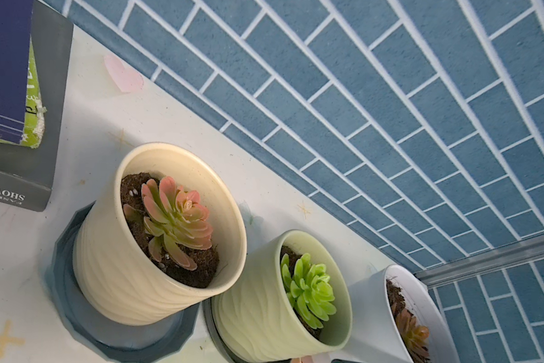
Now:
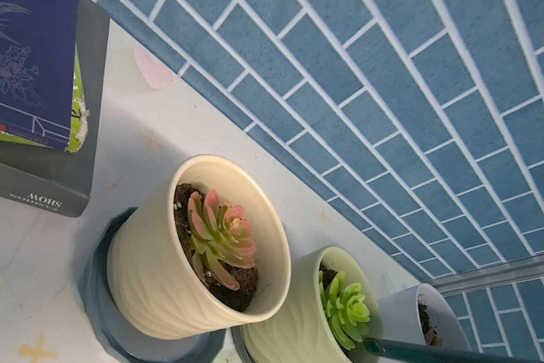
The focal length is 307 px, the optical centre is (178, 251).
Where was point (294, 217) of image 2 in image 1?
[269, 209]
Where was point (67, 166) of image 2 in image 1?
[28, 161]
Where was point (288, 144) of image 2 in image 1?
[264, 141]
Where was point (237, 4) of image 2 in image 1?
[200, 8]
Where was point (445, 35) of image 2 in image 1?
[401, 27]
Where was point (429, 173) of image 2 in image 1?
[404, 162]
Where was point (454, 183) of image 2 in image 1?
[430, 171]
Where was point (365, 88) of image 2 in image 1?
[331, 81]
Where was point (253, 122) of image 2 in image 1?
[228, 121]
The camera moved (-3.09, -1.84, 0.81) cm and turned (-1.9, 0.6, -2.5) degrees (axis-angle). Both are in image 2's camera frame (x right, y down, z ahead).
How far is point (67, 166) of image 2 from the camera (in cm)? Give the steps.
Match in image 1: (28, 161)
Lens distortion: small, but non-square pixels can throw off triangulation
Depth ≈ 20.5 cm
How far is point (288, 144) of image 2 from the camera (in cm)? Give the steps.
Match in image 1: (264, 141)
Lens distortion: small, but non-square pixels can throw off triangulation
Depth ≈ 46.4 cm
